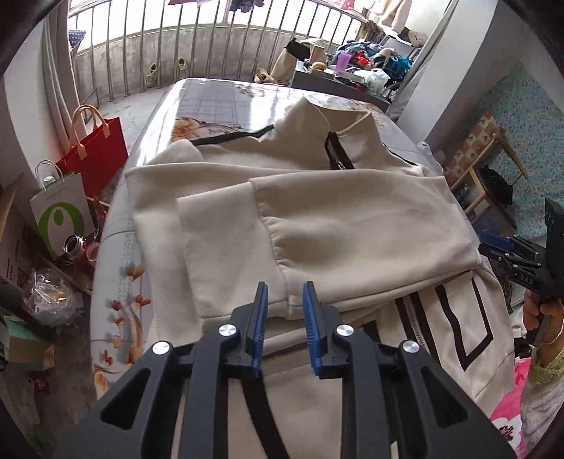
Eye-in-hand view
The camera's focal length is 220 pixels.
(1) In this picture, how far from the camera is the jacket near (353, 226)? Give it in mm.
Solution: 213 mm
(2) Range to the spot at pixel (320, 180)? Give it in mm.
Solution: 219 mm
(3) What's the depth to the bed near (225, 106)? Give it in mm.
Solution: 324 mm
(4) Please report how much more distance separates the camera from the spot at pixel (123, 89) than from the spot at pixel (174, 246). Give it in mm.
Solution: 982 mm
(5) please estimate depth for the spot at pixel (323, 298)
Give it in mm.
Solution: 155 mm
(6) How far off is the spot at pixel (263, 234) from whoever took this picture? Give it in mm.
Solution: 169 mm
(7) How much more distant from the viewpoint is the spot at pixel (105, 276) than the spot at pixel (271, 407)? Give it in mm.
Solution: 25 mm
